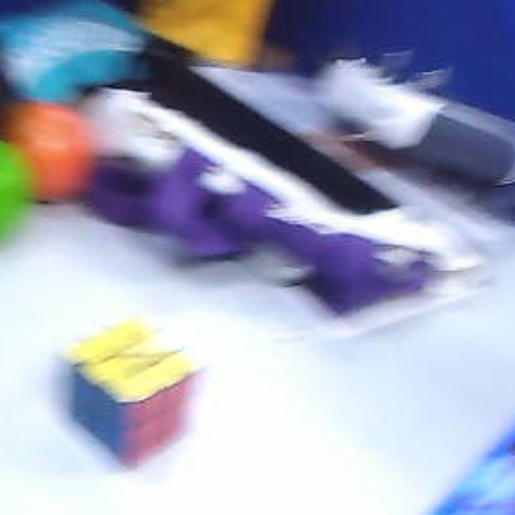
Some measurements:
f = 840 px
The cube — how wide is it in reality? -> About 8.3 cm, judging by the image.
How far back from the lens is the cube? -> Somewhere near 46.5 cm.
